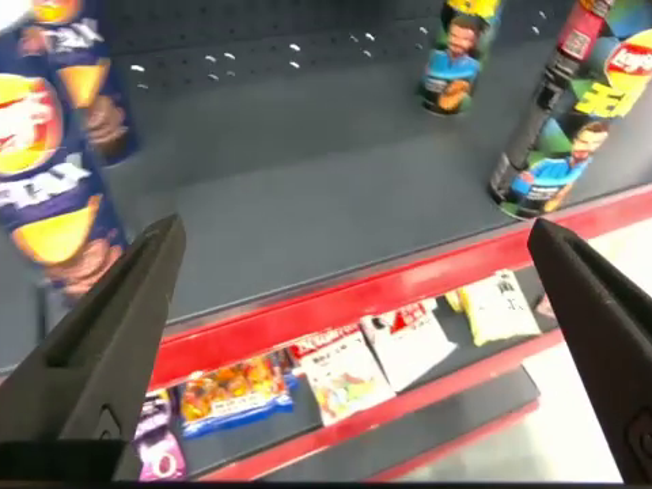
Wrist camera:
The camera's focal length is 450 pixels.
<question>Depth of the point at (605, 284) from the viewer?
(A) 17 centimeters
(B) 28 centimeters
(C) 10 centimeters</question>
<answer>C</answer>
<question>how far away is the point at (196, 270) from the camera in this shot
(A) 34 centimeters
(B) 52 centimeters
(C) 23 centimeters</question>
<answer>A</answer>
<question>For this image, determine the depth of the point at (304, 423).
(A) 67 centimeters
(B) 33 centimeters</question>
<answer>A</answer>
<question>how far away is the point at (299, 432) from the camera in this shot
(A) 67 centimeters
(B) 40 centimeters
(C) 110 centimeters</question>
<answer>A</answer>
<question>Which one is deeper in the image, the point at (529, 433) or the point at (518, 71)?
(A) the point at (518, 71)
(B) the point at (529, 433)</question>
<answer>B</answer>
<question>Checking: how far is the point at (299, 432) from the point at (529, 433)?
(A) 79 centimeters
(B) 36 centimeters
(C) 54 centimeters</question>
<answer>A</answer>
<question>What's the depth of the point at (114, 33) in this frame?
(A) 170 centimeters
(B) 44 centimeters
(C) 87 centimeters</question>
<answer>B</answer>
